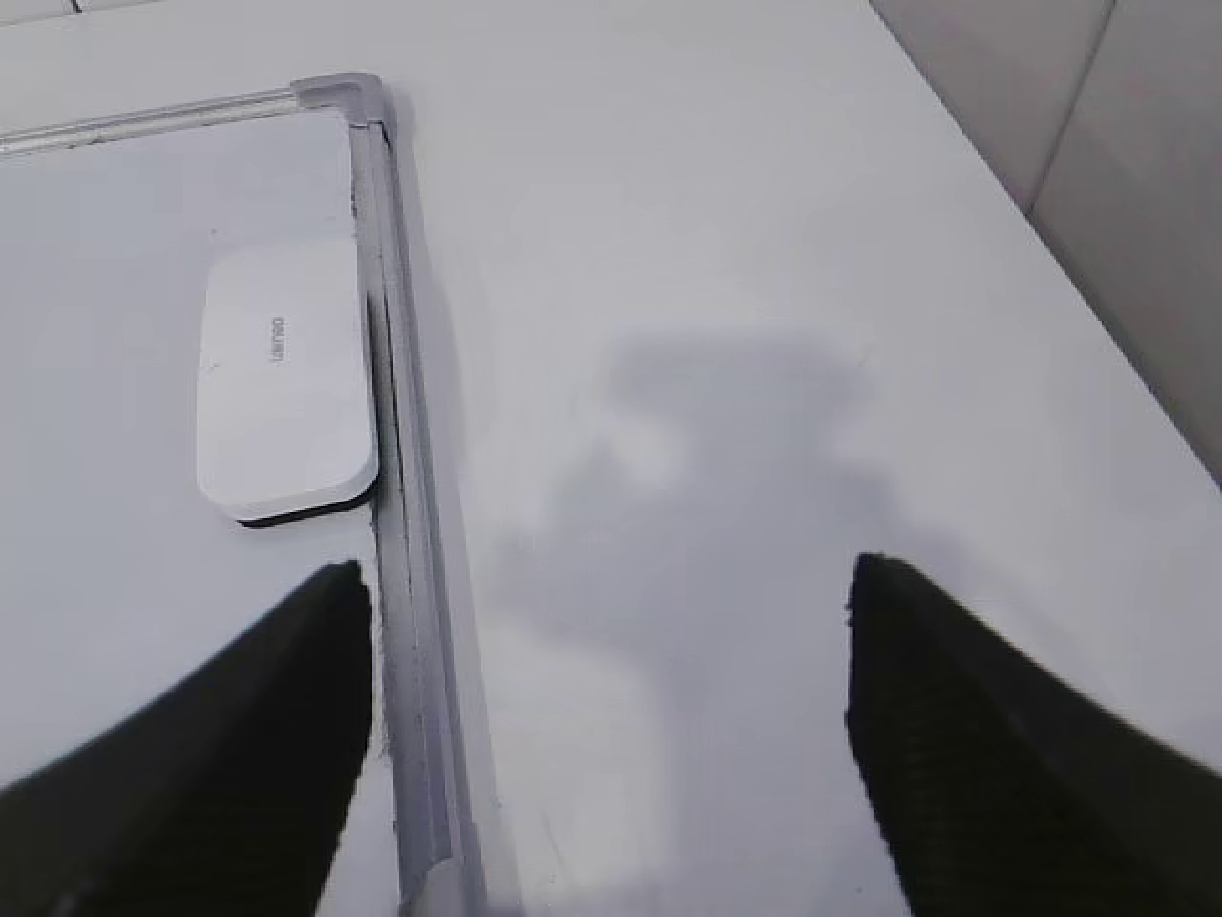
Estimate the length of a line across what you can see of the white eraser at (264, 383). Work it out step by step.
True size ≈ 6.2 cm
Opposite edges: (197, 389), (368, 374)
Apparent size = √((368 - 197)² + (389 - 374)²) = 172 px
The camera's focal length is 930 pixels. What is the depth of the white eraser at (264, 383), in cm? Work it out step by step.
Depth = focal length · true size / apparent size = 930 · 6.2 / 172 = 33.5 cm
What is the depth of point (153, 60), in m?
0.541
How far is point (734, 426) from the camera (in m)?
0.371
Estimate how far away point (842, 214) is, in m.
0.442
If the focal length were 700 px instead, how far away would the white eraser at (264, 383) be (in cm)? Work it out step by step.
Depth = focal length · true size / apparent size = 700 · 6.2 / 172 = 25.2 cm
